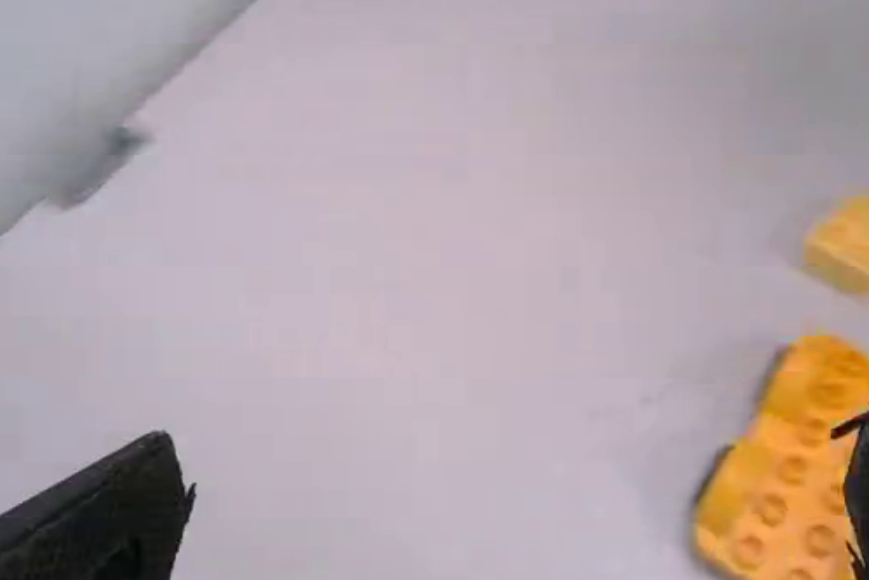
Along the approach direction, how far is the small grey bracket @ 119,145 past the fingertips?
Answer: 34.2 centimeters
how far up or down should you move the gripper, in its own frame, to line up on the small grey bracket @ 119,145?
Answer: down 7.8 centimeters
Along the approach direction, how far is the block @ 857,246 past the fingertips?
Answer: 17.7 centimeters
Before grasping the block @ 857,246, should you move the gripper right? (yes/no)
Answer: yes
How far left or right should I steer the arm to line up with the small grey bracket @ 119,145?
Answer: left 25.4 centimeters
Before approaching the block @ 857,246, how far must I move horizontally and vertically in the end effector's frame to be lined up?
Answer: right 14.3 centimeters, down 6.2 centimeters
